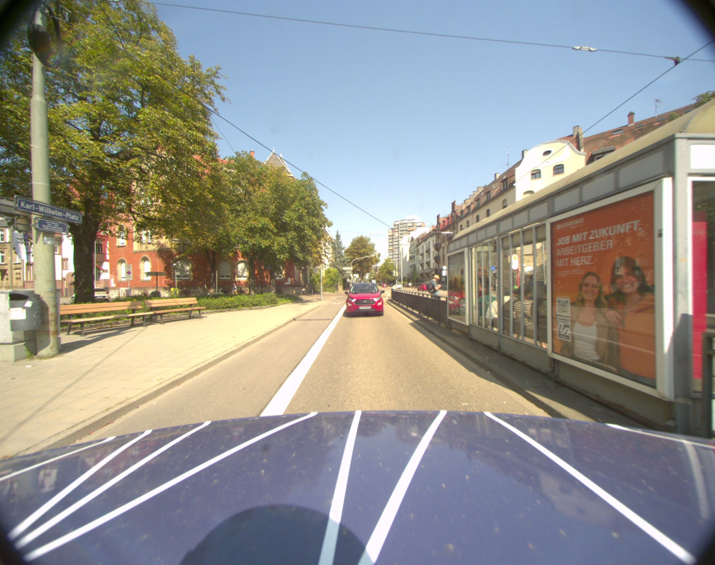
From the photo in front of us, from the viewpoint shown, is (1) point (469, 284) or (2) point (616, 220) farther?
(1) point (469, 284)

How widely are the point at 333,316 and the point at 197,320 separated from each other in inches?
236

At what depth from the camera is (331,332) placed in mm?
8870

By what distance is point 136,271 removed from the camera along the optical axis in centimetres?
2768

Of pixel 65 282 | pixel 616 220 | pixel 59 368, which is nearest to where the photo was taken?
pixel 616 220

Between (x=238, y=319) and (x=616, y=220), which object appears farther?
(x=238, y=319)

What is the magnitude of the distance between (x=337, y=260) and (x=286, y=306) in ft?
116

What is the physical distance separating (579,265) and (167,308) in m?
11.7

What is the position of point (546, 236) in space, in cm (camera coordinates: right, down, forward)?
(251, -65, 336)

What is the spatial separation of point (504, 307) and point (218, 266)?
3272 cm

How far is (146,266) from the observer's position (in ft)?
89.7

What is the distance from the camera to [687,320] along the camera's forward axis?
78.4 inches

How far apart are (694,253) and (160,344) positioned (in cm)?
964

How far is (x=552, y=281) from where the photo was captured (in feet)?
10.7

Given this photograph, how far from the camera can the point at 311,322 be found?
444 inches

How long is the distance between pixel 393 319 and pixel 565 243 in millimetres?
8749

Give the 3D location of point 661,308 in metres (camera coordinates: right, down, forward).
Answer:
(2.48, 0.19, 2.06)

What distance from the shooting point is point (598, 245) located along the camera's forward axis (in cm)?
264

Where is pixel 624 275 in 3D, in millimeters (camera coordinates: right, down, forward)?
(2511, -91, 2376)

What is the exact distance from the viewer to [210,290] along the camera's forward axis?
30.0 metres

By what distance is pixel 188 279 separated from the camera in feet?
93.2

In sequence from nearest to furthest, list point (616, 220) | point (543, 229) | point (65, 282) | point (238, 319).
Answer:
point (616, 220), point (543, 229), point (238, 319), point (65, 282)

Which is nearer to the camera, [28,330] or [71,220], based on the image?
[28,330]
